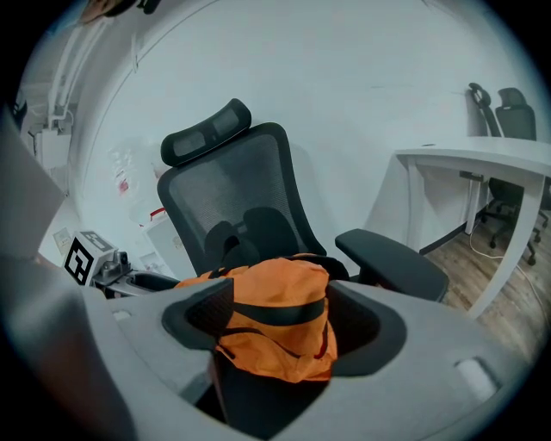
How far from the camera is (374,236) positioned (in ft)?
0.829

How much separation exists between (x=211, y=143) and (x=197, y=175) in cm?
13.4

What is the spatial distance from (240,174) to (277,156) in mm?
154

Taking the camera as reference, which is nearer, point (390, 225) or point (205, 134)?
point (205, 134)

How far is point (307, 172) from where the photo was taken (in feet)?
1.850

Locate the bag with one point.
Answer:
[275,319]

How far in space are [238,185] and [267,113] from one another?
1.158 ft

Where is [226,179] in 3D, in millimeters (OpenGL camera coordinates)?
(-195, 144, -466)

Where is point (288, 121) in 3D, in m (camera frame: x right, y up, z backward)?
(0.046, 0.418, -0.488)

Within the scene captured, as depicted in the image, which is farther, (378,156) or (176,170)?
(378,156)

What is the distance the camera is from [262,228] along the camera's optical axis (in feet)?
1.451

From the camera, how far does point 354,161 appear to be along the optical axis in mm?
522

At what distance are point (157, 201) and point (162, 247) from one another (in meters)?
0.255

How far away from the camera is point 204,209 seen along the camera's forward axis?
459 millimetres

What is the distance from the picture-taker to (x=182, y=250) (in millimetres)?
582

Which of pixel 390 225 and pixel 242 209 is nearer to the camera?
pixel 242 209

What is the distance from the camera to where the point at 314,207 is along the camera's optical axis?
618 mm

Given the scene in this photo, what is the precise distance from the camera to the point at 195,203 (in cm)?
46.1
